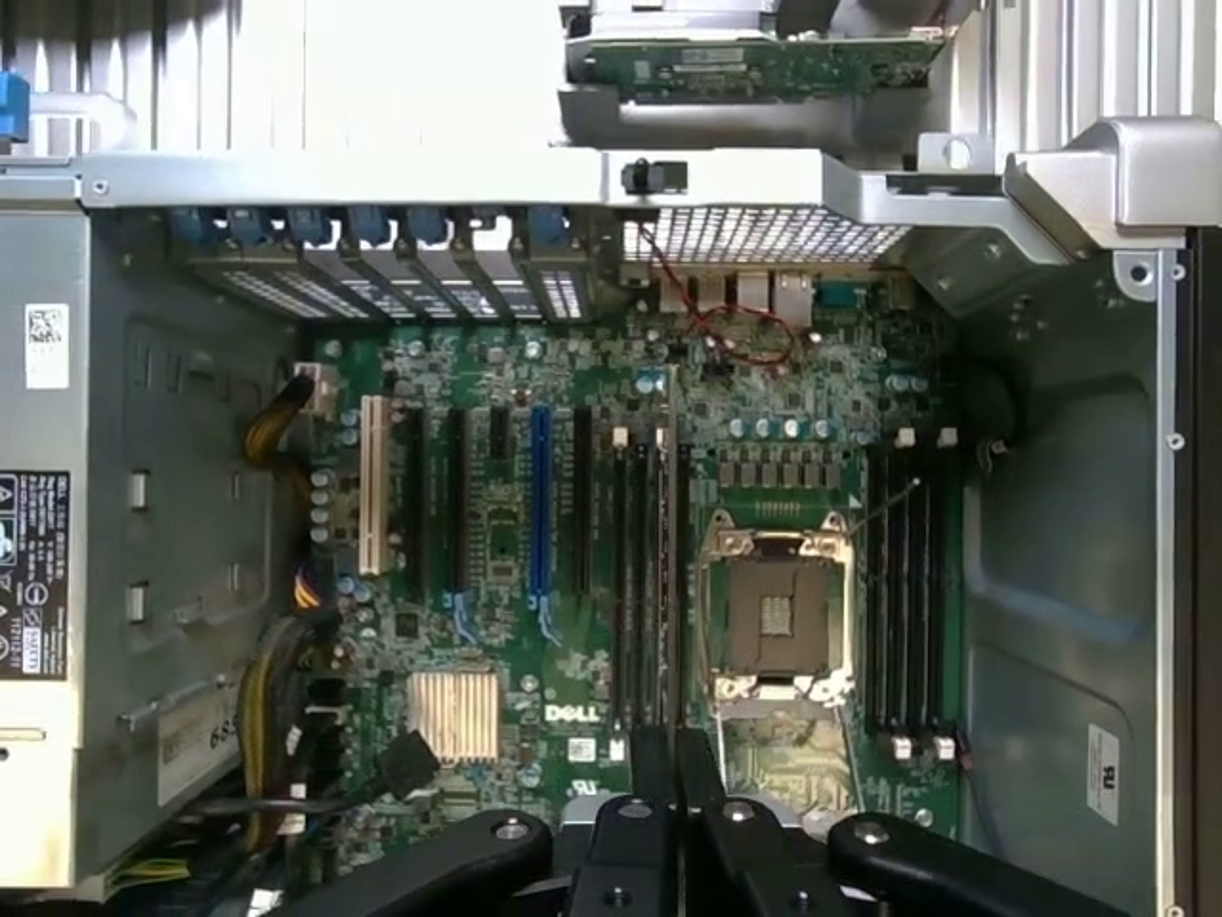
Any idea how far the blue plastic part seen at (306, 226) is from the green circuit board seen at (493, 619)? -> 0.203m
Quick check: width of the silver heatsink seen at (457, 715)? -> 0.043m
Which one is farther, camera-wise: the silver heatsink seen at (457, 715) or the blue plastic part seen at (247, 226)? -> the silver heatsink
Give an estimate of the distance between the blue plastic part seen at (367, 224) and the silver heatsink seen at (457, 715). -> 0.233m
